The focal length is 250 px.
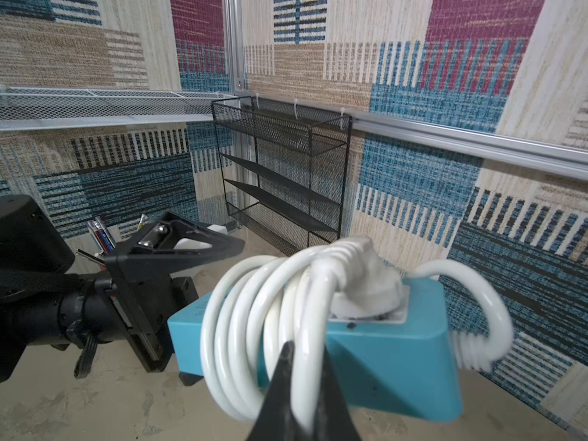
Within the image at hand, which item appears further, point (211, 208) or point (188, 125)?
point (211, 208)

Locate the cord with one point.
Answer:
(243, 324)

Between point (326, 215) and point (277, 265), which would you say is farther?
point (326, 215)

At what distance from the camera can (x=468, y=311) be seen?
467 mm

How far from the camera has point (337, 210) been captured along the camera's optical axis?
2.005ft

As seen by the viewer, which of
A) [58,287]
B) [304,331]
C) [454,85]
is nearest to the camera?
[304,331]

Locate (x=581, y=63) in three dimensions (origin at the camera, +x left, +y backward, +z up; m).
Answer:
(-0.344, -0.282, 0.174)

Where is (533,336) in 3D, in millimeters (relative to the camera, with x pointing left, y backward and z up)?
(-401, -401, -181)

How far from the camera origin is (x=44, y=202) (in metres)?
0.542

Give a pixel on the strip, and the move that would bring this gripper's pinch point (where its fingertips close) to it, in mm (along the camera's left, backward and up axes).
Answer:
(392, 355), offset (-34, 1, 2)

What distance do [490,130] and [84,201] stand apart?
815 millimetres

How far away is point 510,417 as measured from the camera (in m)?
0.397

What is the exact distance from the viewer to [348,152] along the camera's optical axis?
509mm

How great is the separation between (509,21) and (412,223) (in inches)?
12.35

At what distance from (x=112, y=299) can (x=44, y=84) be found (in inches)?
20.60

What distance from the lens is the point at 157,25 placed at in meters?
0.565

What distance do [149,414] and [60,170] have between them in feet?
1.601

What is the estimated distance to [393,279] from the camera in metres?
0.106

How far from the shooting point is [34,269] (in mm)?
209
